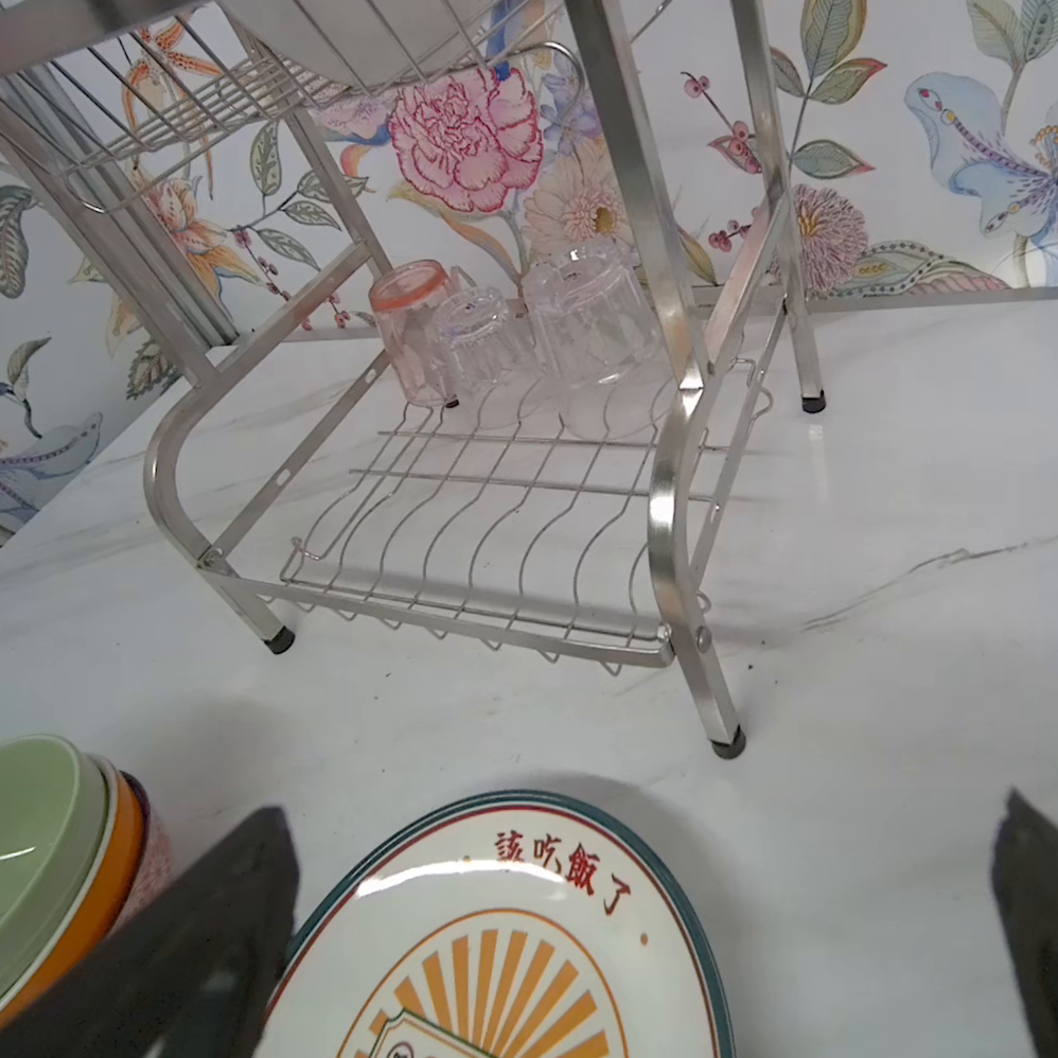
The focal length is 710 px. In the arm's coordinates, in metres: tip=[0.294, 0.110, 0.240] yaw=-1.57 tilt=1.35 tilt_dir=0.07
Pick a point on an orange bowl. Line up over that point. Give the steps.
Orange bowl: at (119, 885)
Spot straight below the gripper: below the image
Gap right in the image ~ -0.277 m
Gap up in the image ~ 0.082 m
Image right, in the arm's axes = (cos(yaw), sin(yaw)) = (cos(-1.57), sin(-1.57)) = (0.001, -1.000)
Image up, in the arm's axes = (-sin(yaw), cos(yaw)) = (1.000, 0.001)
Move = gap right * image right + gap up * image up = -0.277 * (0.001, -1.000) + 0.082 * (1.000, 0.001) = (0.082, 0.277) m
Goal = tip + move = (0.294, 0.110) + (0.082, 0.277) = (0.376, 0.387) m
Distance to move = sqrt(0.082**2 + 0.277**2) = 0.289 m
Lined up already (within 0.02 m)? 0.289 >= 0.02, so no
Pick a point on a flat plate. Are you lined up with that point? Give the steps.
Flat plate: at (506, 949)
Spot straight below the gripper: below the image
Gap right in the image ~ -0.113 m
Gap up in the image ~ 0.059 m
Image right, in the arm's axes = (cos(yaw), sin(yaw)) = (cos(-1.57), sin(-1.57)) = (0.001, -1.000)
Image up, in the arm's axes = (-sin(yaw), cos(yaw)) = (1.000, 0.001)
Move = gap right * image right + gap up * image up = -0.113 * (0.001, -1.000) + 0.059 * (1.000, 0.001) = (0.059, 0.113) m
Goal = tip + move = (0.294, 0.110) + (0.059, 0.113) = (0.353, 0.223) m
Distance to move = sqrt(0.059**2 + 0.113**2) = 0.127 m
Lined up (within 0.02 m)? 0.127 >= 0.02, so no
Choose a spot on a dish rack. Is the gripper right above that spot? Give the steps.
Dish rack: at (601, 58)
Spot straight below the gripper: below the image
Gap right in the image ~ 0.004 m
Gap up in the image ~ 0.194 m
Image right, in the arm's axes = (cos(yaw), sin(yaw)) = (cos(-1.57), sin(-1.57)) = (0.001, -1.000)
Image up, in the arm's axes = (-sin(yaw), cos(yaw)) = (1.000, 0.001)
Move = gap right * image right + gap up * image up = 0.004 * (0.001, -1.000) + 0.194 * (1.000, 0.001) = (0.194, -0.004) m
Goal = tip + move = (0.294, 0.110) + (0.194, -0.004) = (0.488, 0.106) m
Distance to move = sqrt(0.194**2 + (-0.004)**2) = 0.194 m
Lined up (within 0.02 m)? 0.194 >= 0.02, so no
